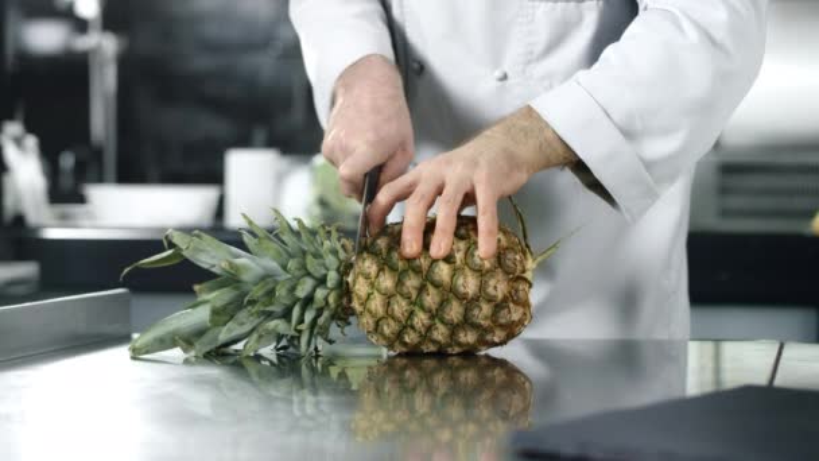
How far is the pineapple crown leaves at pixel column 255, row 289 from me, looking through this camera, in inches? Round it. ~52in.
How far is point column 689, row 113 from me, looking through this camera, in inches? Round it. ~58in.
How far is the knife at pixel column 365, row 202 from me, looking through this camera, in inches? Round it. ~55in.
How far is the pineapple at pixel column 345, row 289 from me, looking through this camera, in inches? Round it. ~54in.
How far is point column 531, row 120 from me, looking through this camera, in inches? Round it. ~56in.
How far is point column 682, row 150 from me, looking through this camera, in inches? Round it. ~58in.
